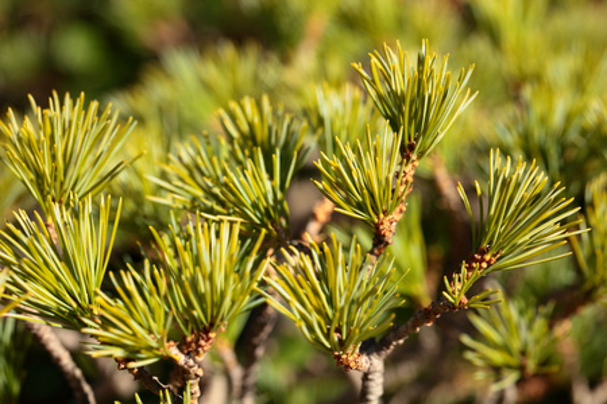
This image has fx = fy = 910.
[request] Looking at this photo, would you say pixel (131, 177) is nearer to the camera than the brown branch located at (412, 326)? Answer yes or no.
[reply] no
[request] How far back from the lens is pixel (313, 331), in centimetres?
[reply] I'd say 31.1 centimetres.
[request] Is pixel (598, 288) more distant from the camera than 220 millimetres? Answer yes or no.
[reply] yes
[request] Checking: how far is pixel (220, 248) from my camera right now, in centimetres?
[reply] 30.8 centimetres or so.
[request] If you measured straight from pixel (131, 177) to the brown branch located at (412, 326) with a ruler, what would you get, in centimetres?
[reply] About 14.0 centimetres apart.
